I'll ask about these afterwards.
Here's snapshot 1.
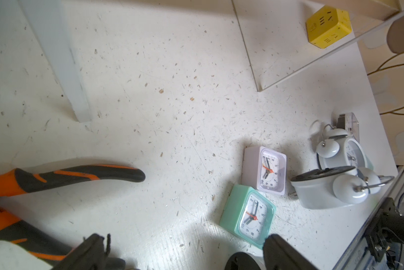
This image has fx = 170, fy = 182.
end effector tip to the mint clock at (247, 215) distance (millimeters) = 142
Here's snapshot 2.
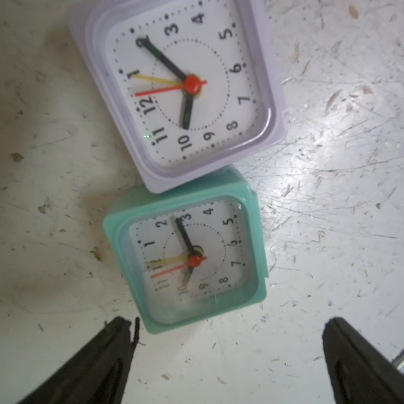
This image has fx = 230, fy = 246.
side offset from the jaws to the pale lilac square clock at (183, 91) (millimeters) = 16 left
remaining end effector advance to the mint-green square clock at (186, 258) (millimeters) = 16
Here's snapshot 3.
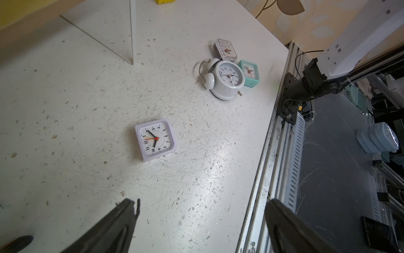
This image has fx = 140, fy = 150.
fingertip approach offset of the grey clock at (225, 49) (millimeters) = 365
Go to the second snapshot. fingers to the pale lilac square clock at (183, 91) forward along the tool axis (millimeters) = 27
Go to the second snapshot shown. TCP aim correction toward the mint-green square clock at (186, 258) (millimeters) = 19 left, then 22 up
